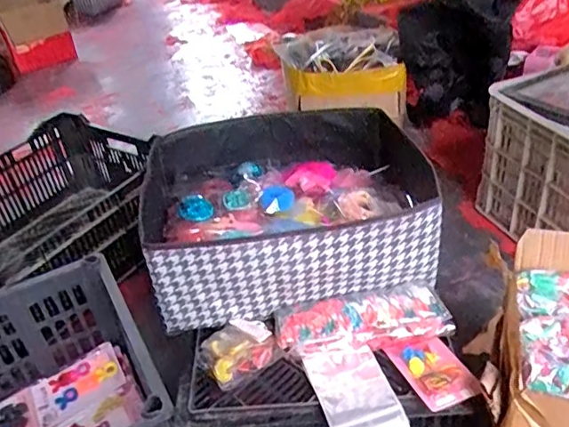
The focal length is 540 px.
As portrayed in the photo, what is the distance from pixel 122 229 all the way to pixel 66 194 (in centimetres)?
50.6

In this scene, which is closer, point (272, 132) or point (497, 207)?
point (272, 132)

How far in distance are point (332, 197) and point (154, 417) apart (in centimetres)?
42.6

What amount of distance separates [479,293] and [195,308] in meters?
0.625

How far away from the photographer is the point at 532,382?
0.658 meters

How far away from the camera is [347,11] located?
205.4cm

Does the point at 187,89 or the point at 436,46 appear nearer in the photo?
the point at 436,46

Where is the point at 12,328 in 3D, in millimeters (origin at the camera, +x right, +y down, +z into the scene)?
(-433, 184, 861)

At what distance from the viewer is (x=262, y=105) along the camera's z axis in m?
1.868

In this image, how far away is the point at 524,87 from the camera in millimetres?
1119

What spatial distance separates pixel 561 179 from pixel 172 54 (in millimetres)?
1776

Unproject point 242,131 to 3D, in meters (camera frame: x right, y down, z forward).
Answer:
(-0.075, -0.147, 0.964)

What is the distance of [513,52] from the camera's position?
145.6 centimetres

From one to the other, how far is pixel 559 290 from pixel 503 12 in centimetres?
86.6

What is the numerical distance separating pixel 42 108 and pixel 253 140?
2038mm

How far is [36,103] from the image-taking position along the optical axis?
102.50 inches

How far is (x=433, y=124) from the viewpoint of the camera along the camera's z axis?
1548 millimetres

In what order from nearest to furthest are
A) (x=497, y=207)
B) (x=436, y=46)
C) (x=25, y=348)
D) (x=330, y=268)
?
(x=330, y=268)
(x=25, y=348)
(x=497, y=207)
(x=436, y=46)

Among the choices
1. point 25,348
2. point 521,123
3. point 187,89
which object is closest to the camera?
point 25,348

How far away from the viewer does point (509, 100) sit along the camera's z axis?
1.065 m

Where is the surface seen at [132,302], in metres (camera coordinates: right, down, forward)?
(-0.340, 0.199, 1.212)

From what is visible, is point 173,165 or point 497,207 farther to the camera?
point 497,207

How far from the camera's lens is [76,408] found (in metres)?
0.846
